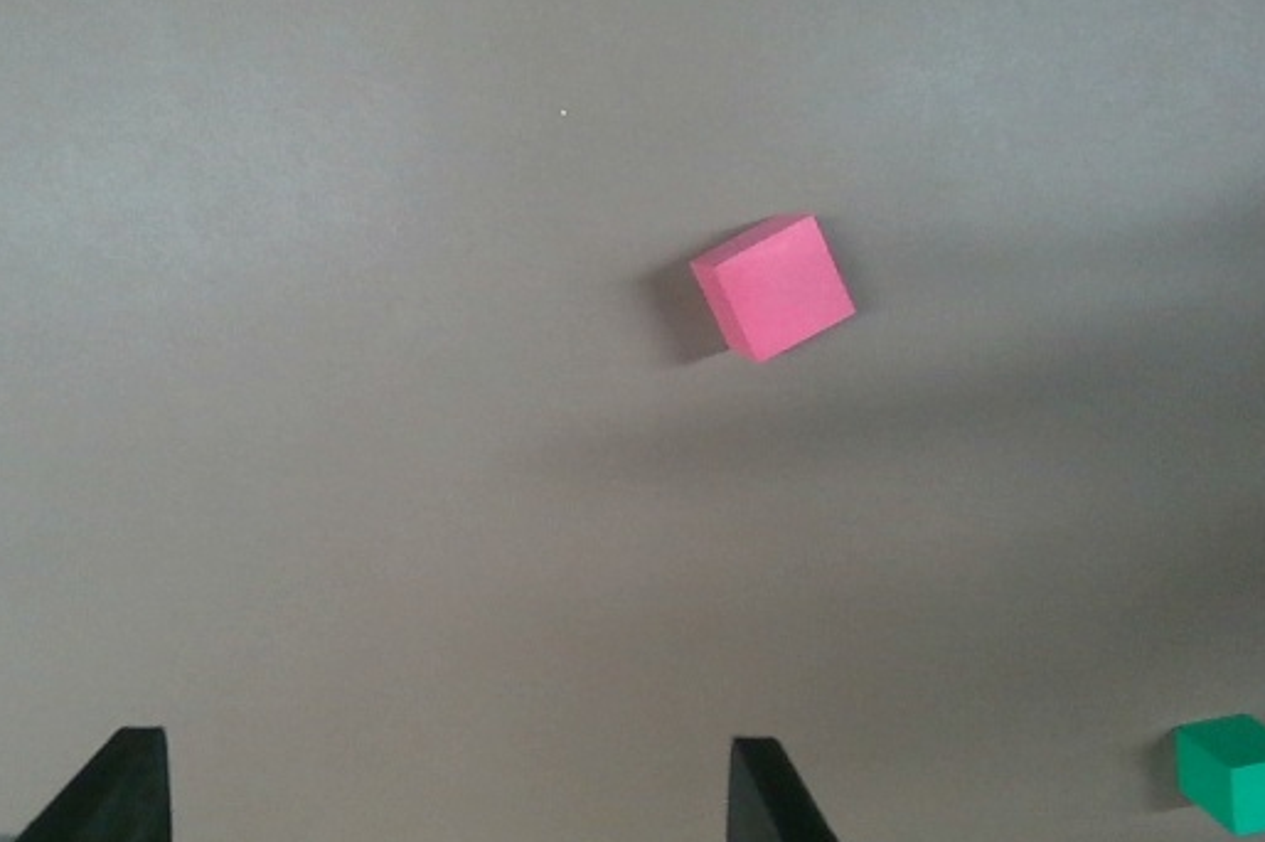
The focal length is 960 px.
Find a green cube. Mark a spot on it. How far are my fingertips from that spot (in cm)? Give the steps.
Where the fingertips would meet: at (449, 790), depth ≈ 16.4 cm
Green cube: at (1231, 761), depth ≈ 59.8 cm
Ahead = object depth − fingertip depth = 59.8 − 16.4 = 43.4 cm
Right of the fingertips ≈ 46.7 cm
Down from the fingertips ≈ 14.8 cm
Total distance = √(ahead² + right² + down²) = √(43.4² + 46.7² + 14.8²) = 65.4 cm
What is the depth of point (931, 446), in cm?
59.3
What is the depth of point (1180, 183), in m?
0.562
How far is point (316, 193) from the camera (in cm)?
55.3
